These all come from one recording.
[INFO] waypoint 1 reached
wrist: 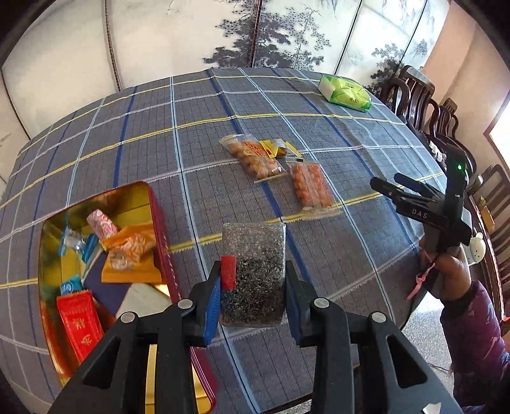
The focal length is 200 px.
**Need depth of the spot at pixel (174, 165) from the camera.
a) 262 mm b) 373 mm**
a)

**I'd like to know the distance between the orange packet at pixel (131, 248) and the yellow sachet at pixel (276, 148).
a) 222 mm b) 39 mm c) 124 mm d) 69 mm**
a)

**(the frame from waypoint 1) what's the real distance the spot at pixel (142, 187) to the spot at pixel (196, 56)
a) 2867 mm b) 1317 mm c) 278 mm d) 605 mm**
d)

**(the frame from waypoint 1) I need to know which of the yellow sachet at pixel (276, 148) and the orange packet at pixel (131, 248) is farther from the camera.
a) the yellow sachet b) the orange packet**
a)

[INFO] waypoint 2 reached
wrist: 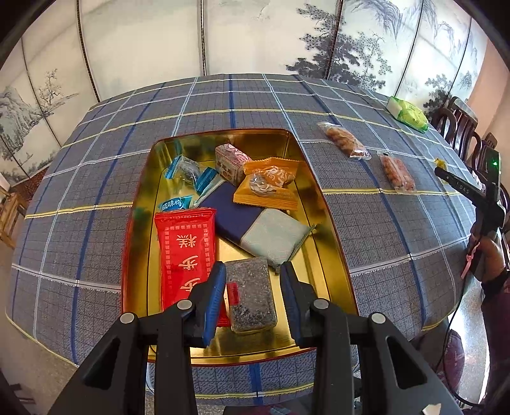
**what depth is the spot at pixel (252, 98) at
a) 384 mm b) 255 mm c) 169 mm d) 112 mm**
a)

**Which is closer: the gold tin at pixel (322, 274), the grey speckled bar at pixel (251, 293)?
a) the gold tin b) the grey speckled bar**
b)

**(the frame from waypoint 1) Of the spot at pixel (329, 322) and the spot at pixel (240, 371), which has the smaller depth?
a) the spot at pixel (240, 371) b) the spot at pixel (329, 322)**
b)

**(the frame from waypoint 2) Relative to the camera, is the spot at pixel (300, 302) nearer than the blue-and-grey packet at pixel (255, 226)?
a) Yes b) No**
a)

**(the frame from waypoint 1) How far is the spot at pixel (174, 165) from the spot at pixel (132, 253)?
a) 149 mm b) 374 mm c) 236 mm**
a)

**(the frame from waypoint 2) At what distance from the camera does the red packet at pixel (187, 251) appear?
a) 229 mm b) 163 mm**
b)

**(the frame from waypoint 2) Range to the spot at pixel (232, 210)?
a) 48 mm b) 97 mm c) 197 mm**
c)

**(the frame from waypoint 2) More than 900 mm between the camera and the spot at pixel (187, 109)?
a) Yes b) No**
b)

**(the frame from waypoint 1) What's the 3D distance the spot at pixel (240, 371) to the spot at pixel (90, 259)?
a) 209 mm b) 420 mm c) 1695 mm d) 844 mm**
a)

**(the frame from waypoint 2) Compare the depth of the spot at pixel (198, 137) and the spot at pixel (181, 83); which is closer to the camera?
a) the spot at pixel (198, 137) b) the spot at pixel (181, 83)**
a)

